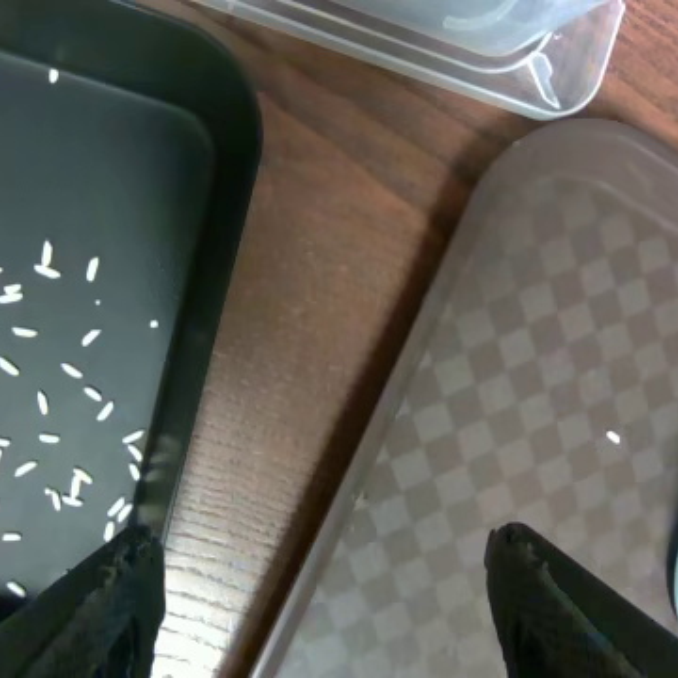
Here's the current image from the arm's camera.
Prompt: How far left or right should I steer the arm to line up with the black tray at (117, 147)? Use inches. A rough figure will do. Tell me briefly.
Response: That's 2 inches to the left.

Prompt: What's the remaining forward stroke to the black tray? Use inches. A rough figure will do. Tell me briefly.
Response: That'd be 4 inches.

